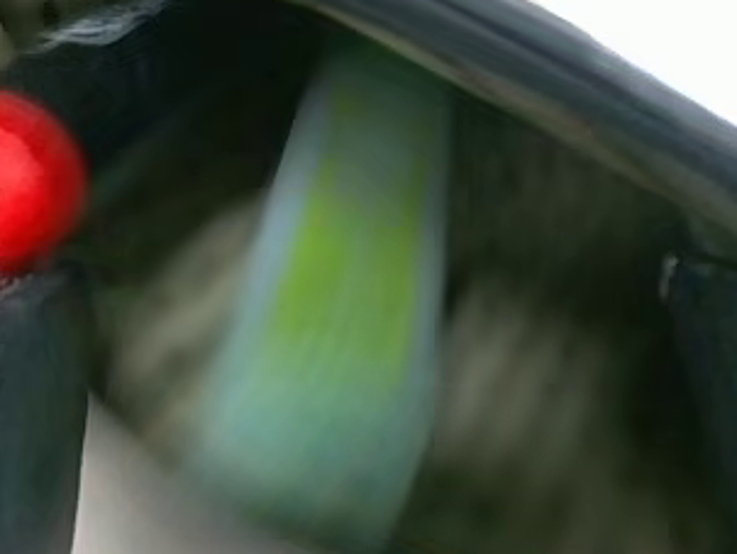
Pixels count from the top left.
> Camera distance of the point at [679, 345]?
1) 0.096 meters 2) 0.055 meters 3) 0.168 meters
1
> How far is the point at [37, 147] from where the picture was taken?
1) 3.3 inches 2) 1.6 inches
1
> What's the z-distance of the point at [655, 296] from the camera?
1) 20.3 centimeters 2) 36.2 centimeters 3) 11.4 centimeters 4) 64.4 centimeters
3
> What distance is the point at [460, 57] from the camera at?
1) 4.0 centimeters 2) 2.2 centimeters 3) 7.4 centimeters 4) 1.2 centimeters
3
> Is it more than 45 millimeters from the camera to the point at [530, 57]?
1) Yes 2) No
1
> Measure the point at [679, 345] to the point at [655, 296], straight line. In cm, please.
1.8 centimeters
